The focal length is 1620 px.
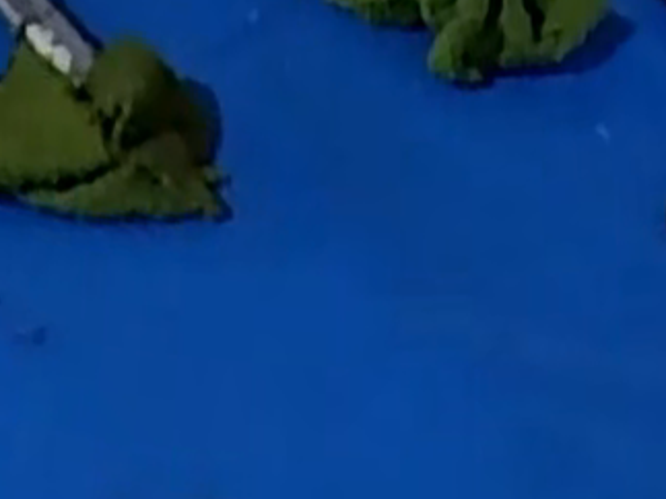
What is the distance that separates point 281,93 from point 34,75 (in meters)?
0.089

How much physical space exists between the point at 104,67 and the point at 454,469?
7.33 inches

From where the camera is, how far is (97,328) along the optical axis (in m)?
0.474

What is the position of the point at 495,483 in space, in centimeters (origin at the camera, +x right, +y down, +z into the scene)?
(4.4, 6.3, 43.6)

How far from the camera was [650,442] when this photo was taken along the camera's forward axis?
0.451m

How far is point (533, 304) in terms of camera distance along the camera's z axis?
1.601 ft

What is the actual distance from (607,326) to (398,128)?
10.8cm

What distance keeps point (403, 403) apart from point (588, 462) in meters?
0.054

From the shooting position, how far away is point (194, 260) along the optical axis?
49.8 centimetres

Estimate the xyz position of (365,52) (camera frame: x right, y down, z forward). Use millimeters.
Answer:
(12, -71, 585)

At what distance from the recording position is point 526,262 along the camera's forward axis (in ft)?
1.644

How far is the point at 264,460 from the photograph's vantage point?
0.440m

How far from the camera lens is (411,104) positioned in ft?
1.845

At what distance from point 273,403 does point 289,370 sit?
13 millimetres

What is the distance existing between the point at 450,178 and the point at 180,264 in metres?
0.095

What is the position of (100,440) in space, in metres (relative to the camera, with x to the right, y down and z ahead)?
(-0.062, 0.051, 0.441)

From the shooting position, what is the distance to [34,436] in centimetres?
44.1

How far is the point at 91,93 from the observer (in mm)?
526
